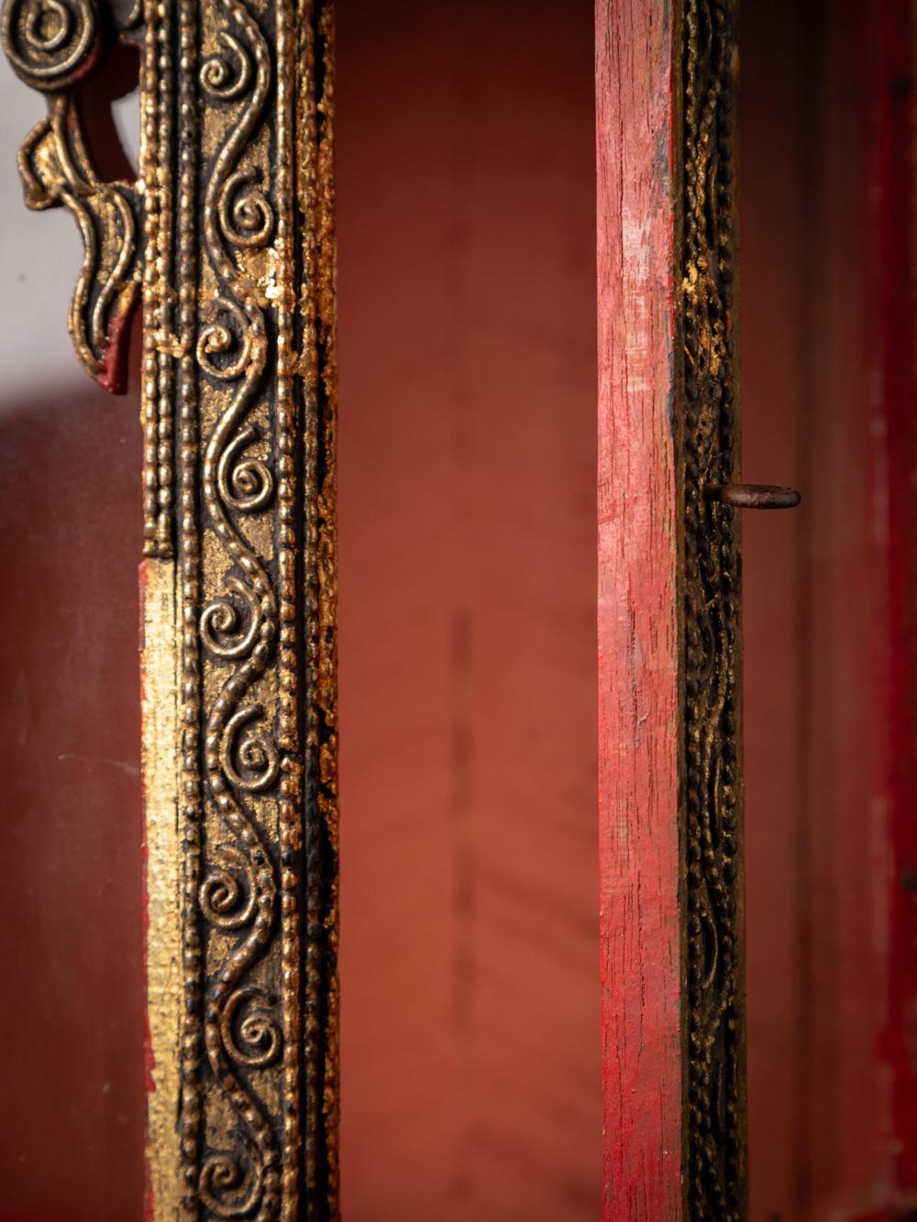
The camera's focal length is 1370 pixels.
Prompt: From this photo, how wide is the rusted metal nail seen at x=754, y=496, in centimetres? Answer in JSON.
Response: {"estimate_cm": 0.5}

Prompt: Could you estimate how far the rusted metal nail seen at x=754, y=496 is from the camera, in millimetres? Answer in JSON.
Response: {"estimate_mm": 268}

